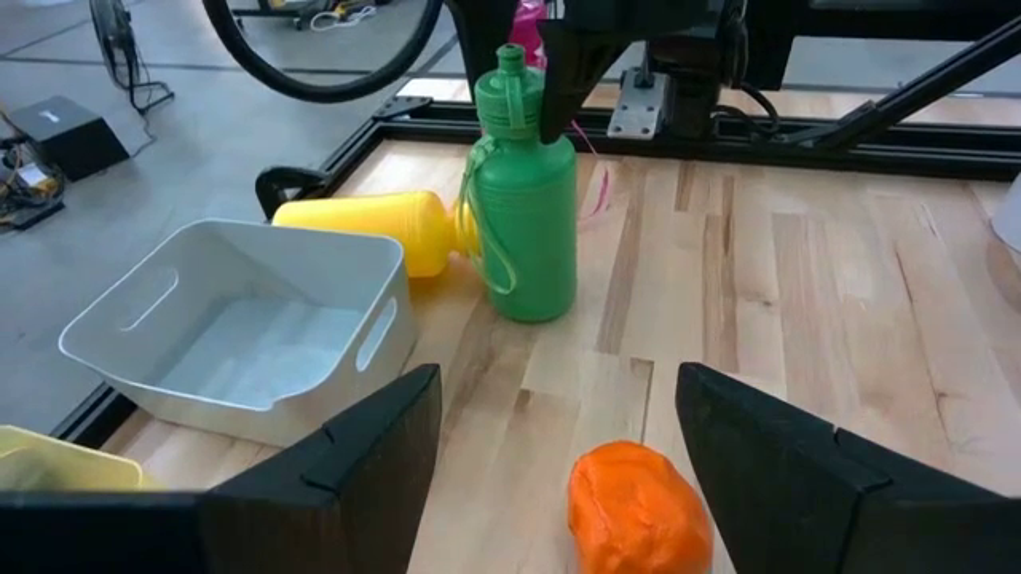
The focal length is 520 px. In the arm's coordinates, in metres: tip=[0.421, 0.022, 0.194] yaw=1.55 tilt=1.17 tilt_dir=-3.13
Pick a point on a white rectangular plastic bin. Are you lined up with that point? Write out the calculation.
White rectangular plastic bin: at (249, 332)
Spot straight below the gripper: below the image
Gap right in the image ≈ -0.244 m
Gap up in the image ≈ 0.216 m
Image right, in the arm's axes = (cos(yaw), sin(yaw)) = (cos(1.55), sin(1.55)) = (0.021, 1.000)
Image up, in the arm's axes = (-sin(yaw), cos(yaw)) = (-1.000, 0.021)
Move = gap right × image right + gap up × image up = -0.244 × (0.021, 1.000) + 0.216 × (-1.000, 0.021) = (-0.221, -0.239) m
New position = tip + move = (0.421, 0.022) + (-0.221, -0.239) = (0.200, -0.217) m
Length of the move = √((-0.221)² + (-0.239)²) = 0.326 m
Lined up (within 0.02 m)? 0.326 ≥ 0.02, so no
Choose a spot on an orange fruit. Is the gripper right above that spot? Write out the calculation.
Orange fruit: at (635, 512)
Spot straight below the gripper: below the image
Gap right in the image ≈ 0.032 m
Gap up in the image ≈ 0.036 m
Image right, in the arm's axes = (cos(yaw), sin(yaw)) = (cos(1.55), sin(1.55)) = (0.021, 1.000)
Image up, in the arm's axes = (-sin(yaw), cos(yaw)) = (-1.000, 0.021)
Move = gap right × image right + gap up × image up = 0.032 × (0.021, 1.000) + 0.036 × (-1.000, 0.021) = (-0.035, 0.033) m
New position = tip + move = (0.421, 0.022) + (-0.035, 0.033) = (0.386, 0.055) m
Length of the move = √((-0.035)² + 0.033²) = 0.048 m
Lined up (within 0.02 m)? 0.048 ≥ 0.02, so no
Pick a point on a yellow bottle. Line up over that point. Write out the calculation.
Yellow bottle: at (409, 216)
Spot straight below the gripper: below the image
Gap right in the image ≈ -0.106 m
Gap up in the image ≈ 0.276 m
Image right, in the arm's axes = (cos(yaw), sin(yaw)) = (cos(1.55), sin(1.55)) = (0.021, 1.000)
Image up, in the arm's axes = (-sin(yaw), cos(yaw)) = (-1.000, 0.021)
Move = gap right × image right + gap up × image up = -0.106 × (0.021, 1.000) + 0.276 × (-1.000, 0.021) = (-0.278, -0.100) m
New position = tip + move = (0.421, 0.022) + (-0.278, -0.100) = (0.143, -0.078) m
Length of the move = √((-0.278)² + (-0.100)²) = 0.295 m
Lined up to begin with (within 0.02 m)? 0.295 ≥ 0.02, so no
